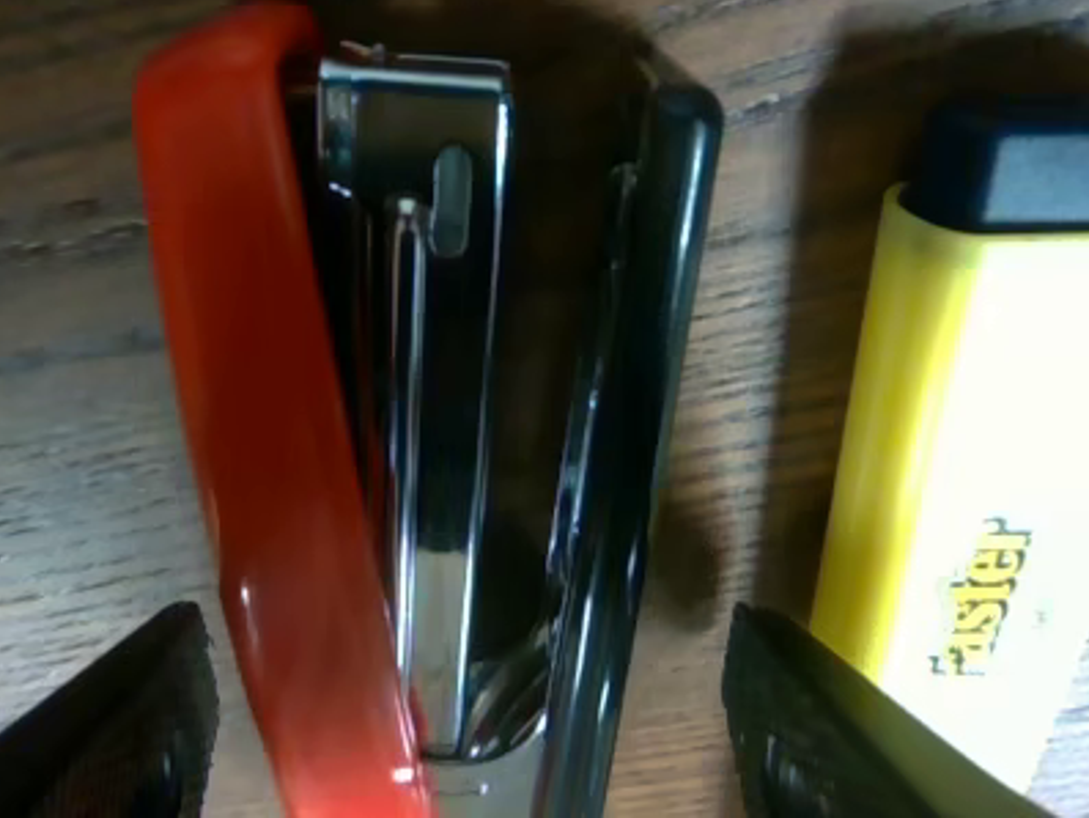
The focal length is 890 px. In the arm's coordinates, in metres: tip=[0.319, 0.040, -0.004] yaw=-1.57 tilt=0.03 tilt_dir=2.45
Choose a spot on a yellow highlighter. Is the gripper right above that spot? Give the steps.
Yellow highlighter: pixel (1060, 229)
Spot straight below the gripper: (473, 647)
Gap right in the image ≈ 0.045 m
Gap up in the image ≈ 0.049 m
Image right, in the arm's axes = (cos(yaw), sin(yaw)) = (cos(-1.57), sin(-1.57)) = (0.001, -1.000)
Image up, in the arm's axes = (-sin(yaw), cos(yaw)) = (1.000, 0.001)
Move = gap right · image right + gap up · image up = 0.045 · (0.001, -1.000) + 0.049 · (1.000, 0.001) = (0.049, -0.045) m
Target = tip + move = (0.319, 0.040) + (0.049, -0.045) = (0.368, -0.005) m
Length of the move = √(0.049² + (-0.045)²) = 0.067 m
Lined up (within 0.02 m)? 0.067 ≥ 0.02, so no
